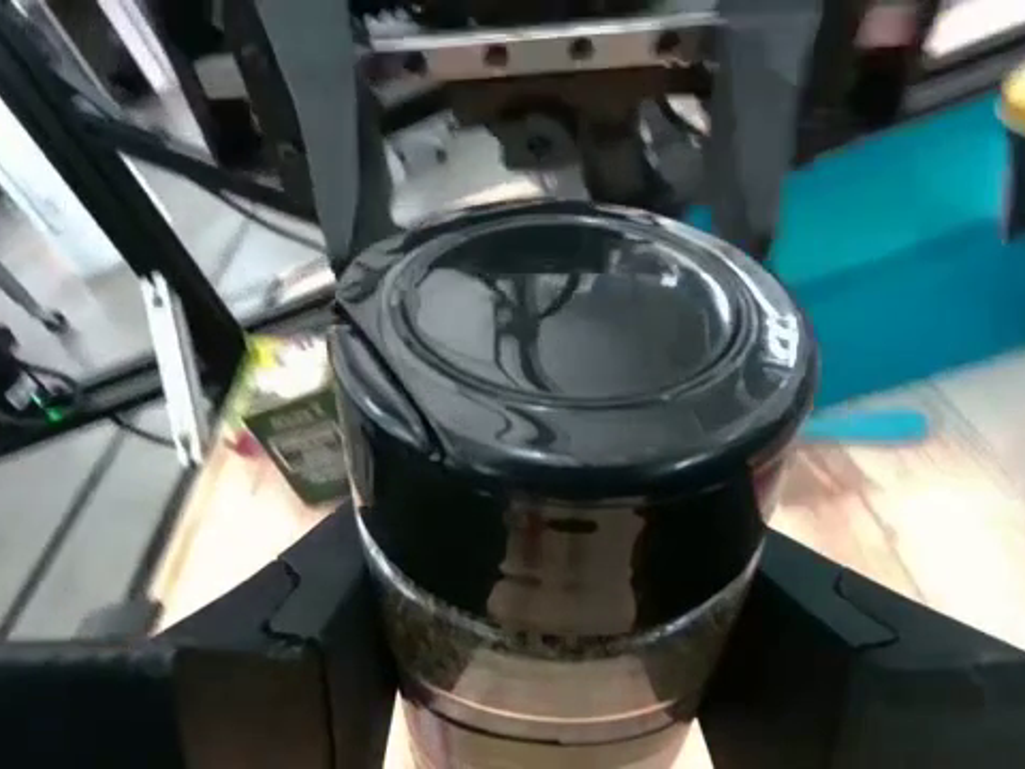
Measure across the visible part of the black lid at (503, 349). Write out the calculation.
True size ≈ 4.0 cm
Opposite edges: (336, 349), (812, 349)
Size in pixels = 812 − 336 = 476 px
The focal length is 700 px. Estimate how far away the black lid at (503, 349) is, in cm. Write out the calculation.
Distance from the camera = focal length × true size / size in pixels = 700 × 4.0 / 476 = 5.9 cm
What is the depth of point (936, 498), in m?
0.280
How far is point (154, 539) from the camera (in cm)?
47.1
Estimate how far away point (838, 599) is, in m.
0.066
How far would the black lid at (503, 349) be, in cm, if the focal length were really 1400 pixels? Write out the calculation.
Distance from the camera = focal length × true size / size in pixels = 1400 × 4.0 / 476 = 11.8 cm
